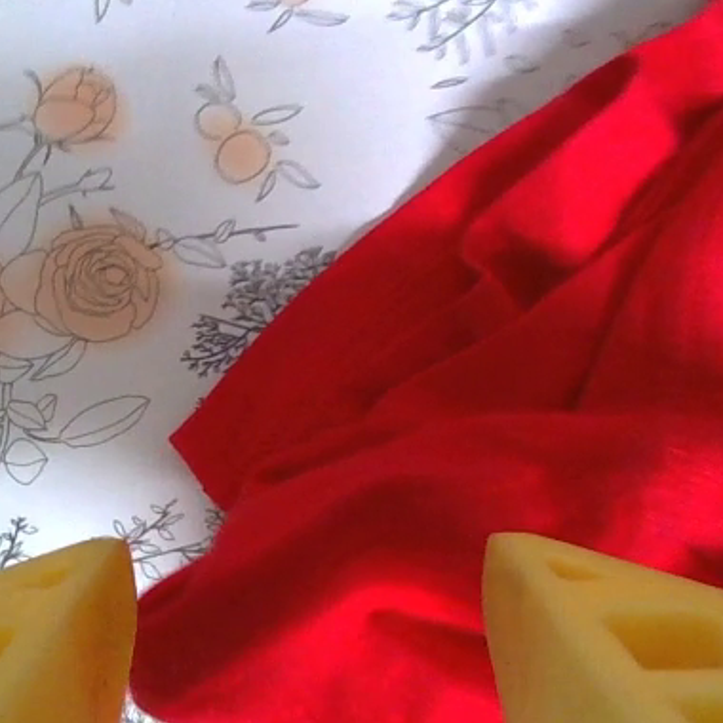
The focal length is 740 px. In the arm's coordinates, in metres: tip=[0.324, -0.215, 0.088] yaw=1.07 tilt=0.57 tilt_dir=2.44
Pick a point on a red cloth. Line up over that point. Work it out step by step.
Red cloth: at (617, 343)
Spot straight below the gripper: (285, 520)
Gap right in the picture ≈ 0.071 m
Gap up in the picture ≈ 0.029 m
Picture right, in the arm's axes = (cos(yaw), sin(yaw)) = (cos(1.07), sin(1.07)) = (0.480, 0.877)
Picture up, in the arm's axes = (-sin(yaw), cos(yaw)) = (-0.877, 0.480)
Move = gap right × picture right + gap up × picture up = 0.071 × (0.480, 0.877) + 0.029 × (-0.877, 0.480) = (0.009, 0.076) m
New position = tip + move = (0.324, -0.215) + (0.009, 0.076) = (0.333, -0.139) m
Distance to move = √(0.009² + 0.076²) = 0.077 m
Already lined up (within 0.02 m)? 0.077 ≥ 0.02, so no
